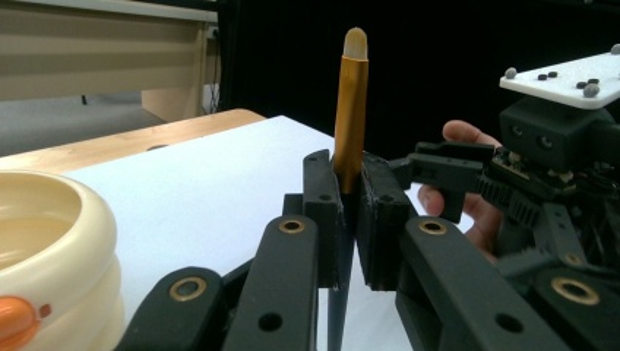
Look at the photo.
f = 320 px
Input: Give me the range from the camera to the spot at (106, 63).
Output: approximately 138 centimetres
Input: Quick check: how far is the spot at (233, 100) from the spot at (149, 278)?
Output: approximately 135 centimetres
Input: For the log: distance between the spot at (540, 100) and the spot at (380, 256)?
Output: approximately 16 centimetres
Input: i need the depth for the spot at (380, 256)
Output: approximately 8 centimetres
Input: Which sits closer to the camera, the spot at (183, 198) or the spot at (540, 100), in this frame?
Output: the spot at (540, 100)
